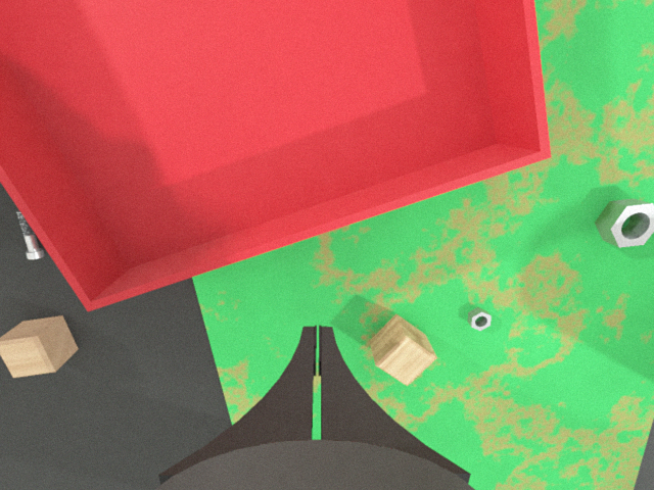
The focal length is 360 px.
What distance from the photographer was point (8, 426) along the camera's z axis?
19.9 cm

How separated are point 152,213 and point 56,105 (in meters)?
0.053

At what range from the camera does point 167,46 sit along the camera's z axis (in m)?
0.133

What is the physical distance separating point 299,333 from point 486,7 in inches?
6.21

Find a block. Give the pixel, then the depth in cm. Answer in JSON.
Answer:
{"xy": [37, 346], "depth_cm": 15.9}

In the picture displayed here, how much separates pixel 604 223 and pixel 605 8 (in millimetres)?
87

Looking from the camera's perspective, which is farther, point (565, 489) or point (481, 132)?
point (565, 489)

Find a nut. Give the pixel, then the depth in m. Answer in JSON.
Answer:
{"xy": [480, 323], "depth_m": 0.183}

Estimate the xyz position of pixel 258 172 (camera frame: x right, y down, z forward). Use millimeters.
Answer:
(-29, -31, 151)

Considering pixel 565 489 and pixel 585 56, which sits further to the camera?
pixel 565 489

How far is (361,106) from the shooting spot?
0.470 ft

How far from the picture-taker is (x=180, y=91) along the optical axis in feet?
0.456

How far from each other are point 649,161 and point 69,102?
0.245 metres

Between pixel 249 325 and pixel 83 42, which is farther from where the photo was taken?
pixel 249 325

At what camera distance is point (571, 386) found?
0.666ft

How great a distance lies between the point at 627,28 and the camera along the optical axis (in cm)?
14.0

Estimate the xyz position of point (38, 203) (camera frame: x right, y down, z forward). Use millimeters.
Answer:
(-102, -15, 126)

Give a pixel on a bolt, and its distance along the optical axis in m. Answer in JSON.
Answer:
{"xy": [30, 239], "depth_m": 0.157}

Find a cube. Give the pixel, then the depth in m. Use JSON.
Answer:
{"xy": [402, 350], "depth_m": 0.164}

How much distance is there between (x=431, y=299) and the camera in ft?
0.589

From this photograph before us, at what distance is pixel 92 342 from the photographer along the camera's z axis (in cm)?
18.2
